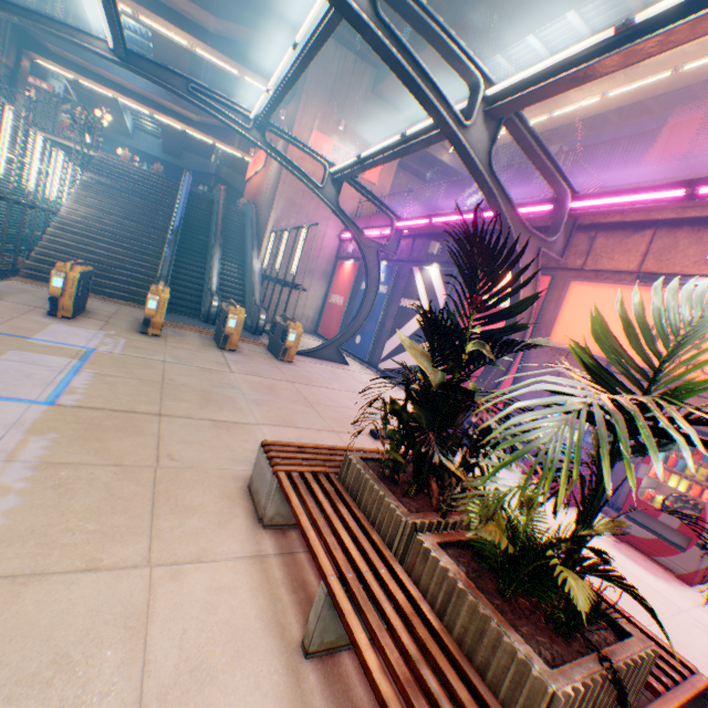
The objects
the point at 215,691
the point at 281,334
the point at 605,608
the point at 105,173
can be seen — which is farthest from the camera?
the point at 105,173

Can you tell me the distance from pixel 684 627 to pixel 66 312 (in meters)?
12.7

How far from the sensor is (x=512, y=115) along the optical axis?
667 cm

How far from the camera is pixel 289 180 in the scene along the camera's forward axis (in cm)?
1898

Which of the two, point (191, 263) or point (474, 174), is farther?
point (191, 263)

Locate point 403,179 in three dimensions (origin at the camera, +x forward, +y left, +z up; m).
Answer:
(25.06, -3.49, 12.34)

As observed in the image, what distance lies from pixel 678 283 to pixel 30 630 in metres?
9.84

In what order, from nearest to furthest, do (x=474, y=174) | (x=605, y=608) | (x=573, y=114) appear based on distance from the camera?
(x=605, y=608), (x=474, y=174), (x=573, y=114)

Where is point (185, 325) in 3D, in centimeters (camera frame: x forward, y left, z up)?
(1254, 598, 100)

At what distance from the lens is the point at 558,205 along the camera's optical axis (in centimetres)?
802

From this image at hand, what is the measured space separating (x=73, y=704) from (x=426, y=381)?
122 inches

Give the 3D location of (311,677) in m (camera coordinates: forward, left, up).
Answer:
(2.36, 0.28, -2.16)

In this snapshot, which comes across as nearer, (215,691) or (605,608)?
(215,691)

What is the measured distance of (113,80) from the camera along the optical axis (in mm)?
26234

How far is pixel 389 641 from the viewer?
2.09 meters

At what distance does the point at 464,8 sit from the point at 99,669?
1976cm

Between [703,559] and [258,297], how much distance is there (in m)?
16.0

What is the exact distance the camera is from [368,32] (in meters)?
5.20

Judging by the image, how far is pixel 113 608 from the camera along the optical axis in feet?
7.89

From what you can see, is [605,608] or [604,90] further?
[604,90]

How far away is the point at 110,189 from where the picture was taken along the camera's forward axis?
17.0 metres

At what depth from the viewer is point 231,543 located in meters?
3.29

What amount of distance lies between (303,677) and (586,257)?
9477 millimetres
